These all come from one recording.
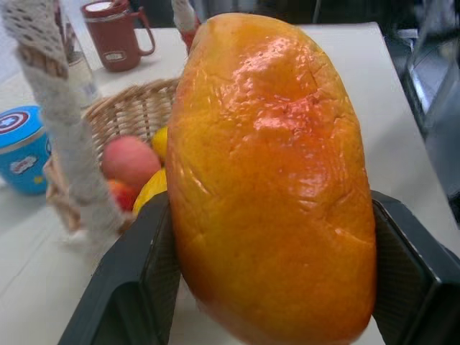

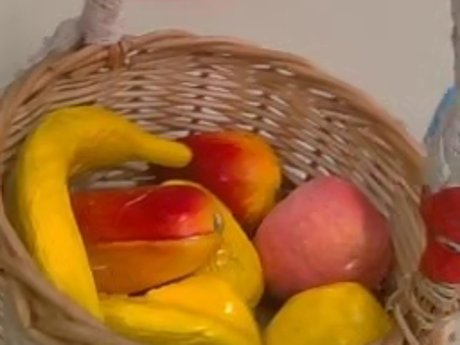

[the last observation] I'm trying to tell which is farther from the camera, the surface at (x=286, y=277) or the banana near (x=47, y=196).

the surface at (x=286, y=277)

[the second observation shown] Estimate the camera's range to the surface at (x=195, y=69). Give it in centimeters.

around 34.2 cm

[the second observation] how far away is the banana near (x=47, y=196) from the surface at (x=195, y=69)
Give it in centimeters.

around 11.4 cm

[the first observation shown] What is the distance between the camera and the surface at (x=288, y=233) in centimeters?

around 6.2 cm

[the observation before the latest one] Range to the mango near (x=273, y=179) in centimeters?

around 6.3 cm

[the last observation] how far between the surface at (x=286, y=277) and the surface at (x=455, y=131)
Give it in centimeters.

around 14.1 cm

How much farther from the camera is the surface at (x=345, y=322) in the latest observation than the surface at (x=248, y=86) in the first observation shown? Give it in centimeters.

21.4 cm

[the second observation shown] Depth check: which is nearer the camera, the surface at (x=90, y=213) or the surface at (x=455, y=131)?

the surface at (x=455, y=131)

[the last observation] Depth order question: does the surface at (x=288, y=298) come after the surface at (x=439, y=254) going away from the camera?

yes

